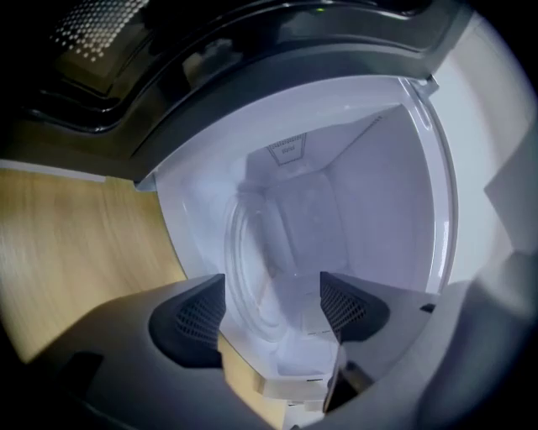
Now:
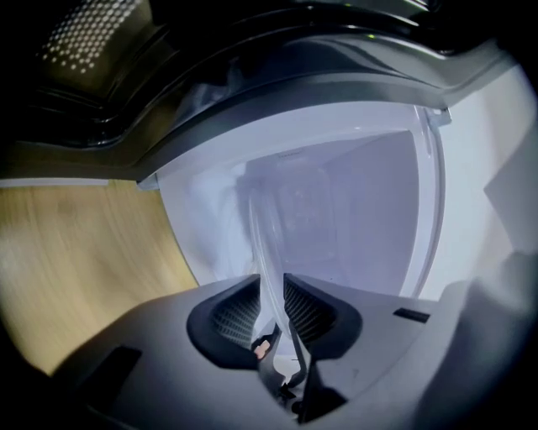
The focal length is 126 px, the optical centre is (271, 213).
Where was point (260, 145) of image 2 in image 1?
[257, 133]
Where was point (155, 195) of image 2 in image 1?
[153, 198]
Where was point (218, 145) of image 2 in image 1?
[215, 136]
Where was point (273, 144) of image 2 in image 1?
[270, 131]
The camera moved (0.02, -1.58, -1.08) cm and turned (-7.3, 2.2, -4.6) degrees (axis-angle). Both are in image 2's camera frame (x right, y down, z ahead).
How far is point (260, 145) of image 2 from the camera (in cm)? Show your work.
In image 1: (257, 133)
Lens distortion: too large to triangulate
Depth ≈ 7.3 cm
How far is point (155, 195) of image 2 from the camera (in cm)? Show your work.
In image 1: (153, 198)
Lens distortion: too large to triangulate
Depth ≈ 9.7 cm
